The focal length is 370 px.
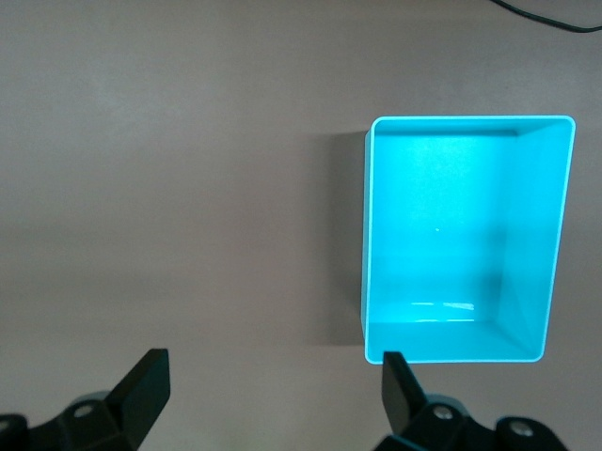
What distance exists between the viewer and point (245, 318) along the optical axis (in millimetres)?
579

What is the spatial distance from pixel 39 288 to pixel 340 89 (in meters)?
0.56

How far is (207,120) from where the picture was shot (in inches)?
20.38

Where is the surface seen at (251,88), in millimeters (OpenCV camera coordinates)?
(-72, -194, 508)

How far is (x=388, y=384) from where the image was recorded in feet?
0.45

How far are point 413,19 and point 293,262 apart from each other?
38.1cm

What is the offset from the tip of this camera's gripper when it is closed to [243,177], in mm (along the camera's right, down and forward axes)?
(-77, -133, 370)

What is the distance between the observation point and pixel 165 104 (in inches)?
20.22

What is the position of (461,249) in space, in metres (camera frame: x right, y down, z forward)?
(0.242, 0.034, 0.555)

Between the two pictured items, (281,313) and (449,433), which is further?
(281,313)

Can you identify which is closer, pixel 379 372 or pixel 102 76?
pixel 102 76

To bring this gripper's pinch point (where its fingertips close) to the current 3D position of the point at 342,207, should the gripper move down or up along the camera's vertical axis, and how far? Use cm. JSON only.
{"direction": "up", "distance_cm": 8.9}

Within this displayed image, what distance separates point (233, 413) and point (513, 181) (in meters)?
0.58

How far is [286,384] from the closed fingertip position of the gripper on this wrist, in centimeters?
48.4

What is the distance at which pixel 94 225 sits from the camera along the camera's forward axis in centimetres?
55.0

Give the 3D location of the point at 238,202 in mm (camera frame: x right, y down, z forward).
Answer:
(-96, -37, 541)

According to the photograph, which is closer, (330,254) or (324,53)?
(324,53)

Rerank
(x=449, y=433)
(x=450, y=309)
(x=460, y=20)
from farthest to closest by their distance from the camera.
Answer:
1. (x=450, y=309)
2. (x=460, y=20)
3. (x=449, y=433)

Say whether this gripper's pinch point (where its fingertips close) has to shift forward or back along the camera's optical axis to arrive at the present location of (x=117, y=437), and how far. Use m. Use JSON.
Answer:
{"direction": "back", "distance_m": 0.073}

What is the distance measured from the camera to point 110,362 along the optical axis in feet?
1.96

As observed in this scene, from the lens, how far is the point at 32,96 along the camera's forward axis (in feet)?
1.68

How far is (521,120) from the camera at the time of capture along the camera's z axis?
1.397 ft

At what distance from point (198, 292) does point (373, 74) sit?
41.5cm

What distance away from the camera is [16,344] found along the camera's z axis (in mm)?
590

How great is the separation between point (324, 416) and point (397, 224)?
350 millimetres

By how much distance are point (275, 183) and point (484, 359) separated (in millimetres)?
377

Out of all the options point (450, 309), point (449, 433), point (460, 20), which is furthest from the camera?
point (450, 309)
